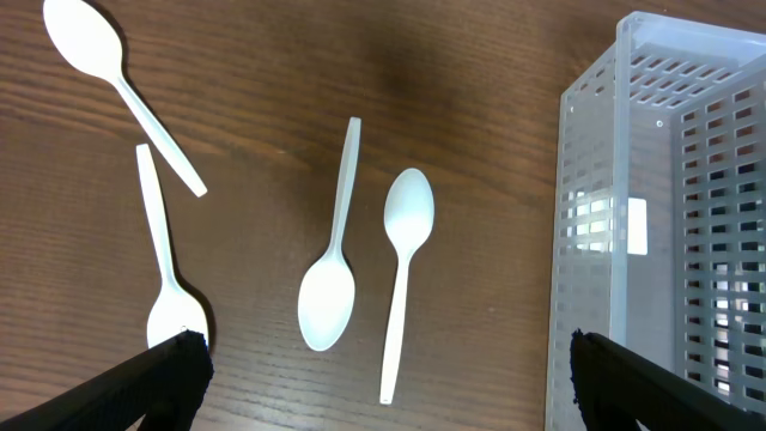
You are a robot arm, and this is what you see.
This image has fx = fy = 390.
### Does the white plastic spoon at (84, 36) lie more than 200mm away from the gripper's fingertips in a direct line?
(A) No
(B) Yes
B

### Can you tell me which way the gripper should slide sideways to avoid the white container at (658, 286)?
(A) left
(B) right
A

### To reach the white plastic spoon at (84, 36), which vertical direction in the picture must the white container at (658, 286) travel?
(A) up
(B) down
A

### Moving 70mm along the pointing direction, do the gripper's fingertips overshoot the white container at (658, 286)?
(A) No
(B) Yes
A

